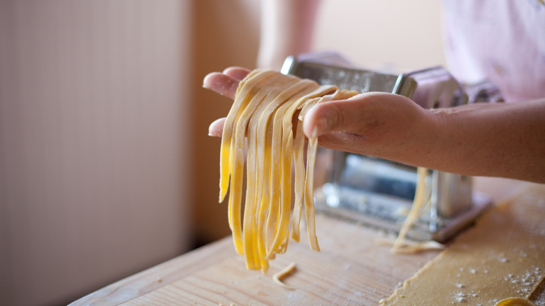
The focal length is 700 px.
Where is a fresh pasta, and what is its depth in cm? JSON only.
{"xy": [270, 162], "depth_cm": 46.8}
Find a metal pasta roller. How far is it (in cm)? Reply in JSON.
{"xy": [384, 177], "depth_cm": 65.8}
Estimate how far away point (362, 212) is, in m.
0.630
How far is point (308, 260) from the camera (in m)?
0.546
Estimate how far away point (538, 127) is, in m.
0.486
